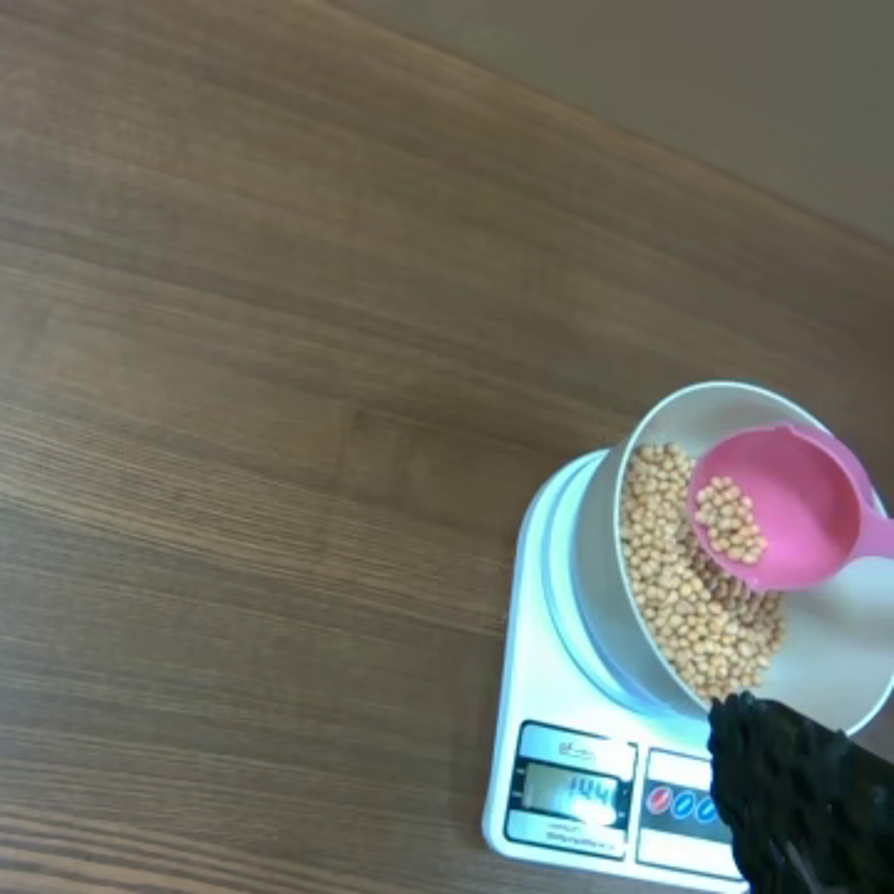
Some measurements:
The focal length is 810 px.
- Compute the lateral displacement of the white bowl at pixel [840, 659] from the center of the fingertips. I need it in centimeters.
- 23.5cm to the right
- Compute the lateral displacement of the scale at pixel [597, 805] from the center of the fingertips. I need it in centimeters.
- 11.5cm to the right
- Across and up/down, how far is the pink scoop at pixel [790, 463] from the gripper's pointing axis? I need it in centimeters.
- 19.5cm to the right; 9.3cm down
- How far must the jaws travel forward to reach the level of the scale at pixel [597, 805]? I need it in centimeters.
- 20.1cm
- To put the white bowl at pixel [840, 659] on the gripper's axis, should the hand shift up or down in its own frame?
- down
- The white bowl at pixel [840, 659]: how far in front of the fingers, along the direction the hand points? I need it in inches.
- 9.3in
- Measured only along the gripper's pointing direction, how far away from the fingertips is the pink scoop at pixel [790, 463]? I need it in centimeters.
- 25.2cm
